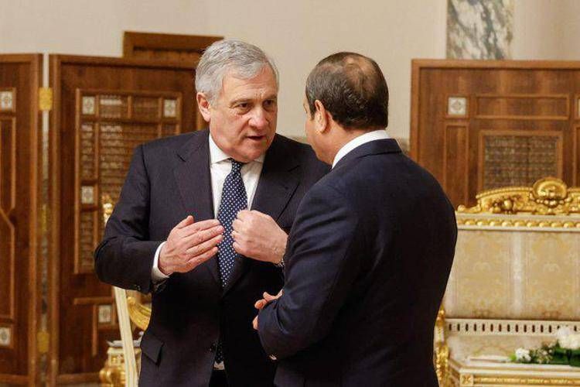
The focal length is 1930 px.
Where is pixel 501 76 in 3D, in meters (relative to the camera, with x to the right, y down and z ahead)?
(1.33, -0.73, 12.07)

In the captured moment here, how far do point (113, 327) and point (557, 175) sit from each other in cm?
312

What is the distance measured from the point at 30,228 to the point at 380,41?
17.7 ft

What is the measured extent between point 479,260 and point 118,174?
3684 millimetres

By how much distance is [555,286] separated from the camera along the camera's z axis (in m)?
9.85

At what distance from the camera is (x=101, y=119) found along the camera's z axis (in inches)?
503

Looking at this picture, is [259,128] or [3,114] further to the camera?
[3,114]

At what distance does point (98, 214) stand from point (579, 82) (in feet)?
10.7

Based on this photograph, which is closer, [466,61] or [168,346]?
[168,346]

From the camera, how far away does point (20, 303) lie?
41.6 ft

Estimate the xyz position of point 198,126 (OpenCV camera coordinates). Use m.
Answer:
(-0.63, -0.46, 13.15)

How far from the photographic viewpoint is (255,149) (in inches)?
199

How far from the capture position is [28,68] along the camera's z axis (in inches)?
491

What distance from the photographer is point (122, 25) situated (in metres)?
16.6

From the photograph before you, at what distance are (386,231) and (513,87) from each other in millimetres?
8240

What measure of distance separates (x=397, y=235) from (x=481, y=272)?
600 centimetres

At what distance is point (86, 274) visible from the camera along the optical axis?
12.7m

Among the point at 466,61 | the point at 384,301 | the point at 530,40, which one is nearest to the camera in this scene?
the point at 384,301

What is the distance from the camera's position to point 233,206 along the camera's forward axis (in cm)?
513

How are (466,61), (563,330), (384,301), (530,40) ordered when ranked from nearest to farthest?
(384,301) → (563,330) → (466,61) → (530,40)

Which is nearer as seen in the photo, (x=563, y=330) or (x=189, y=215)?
(x=189, y=215)

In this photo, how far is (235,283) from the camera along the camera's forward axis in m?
4.97

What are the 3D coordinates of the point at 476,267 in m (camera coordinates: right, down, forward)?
(0.96, 0.38, 9.90)
